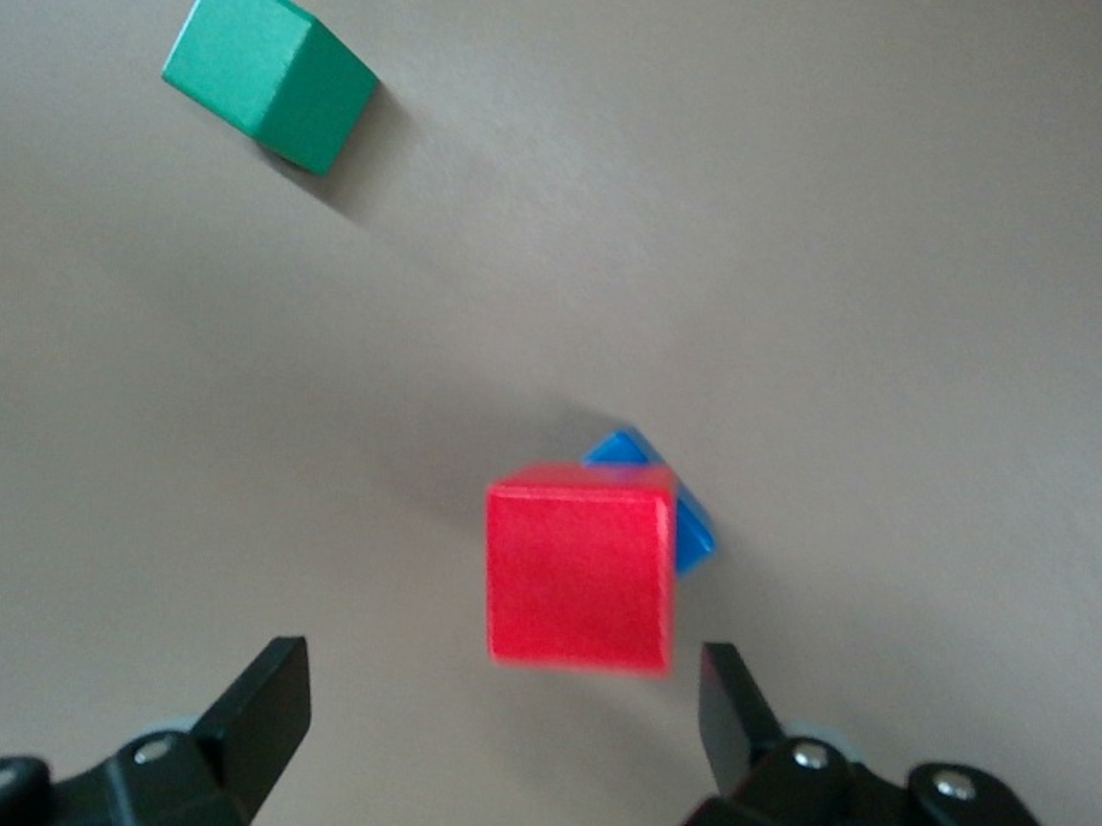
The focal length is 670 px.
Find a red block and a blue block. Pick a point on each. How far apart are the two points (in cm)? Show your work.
Red block: pixel (579, 537), depth ≈ 18.1 cm
Blue block: pixel (625, 446), depth ≈ 25.1 cm
Offset across the image ≈ 2.9 cm
Depth offset = 25.1 - 18.1 = 7.0 cm
Distance = √(offset across the image² + depth offset²) = √(2.9² + 7.0²) = 7.6 cm
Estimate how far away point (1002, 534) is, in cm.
25.6
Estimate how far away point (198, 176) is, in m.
0.318
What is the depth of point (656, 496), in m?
0.177
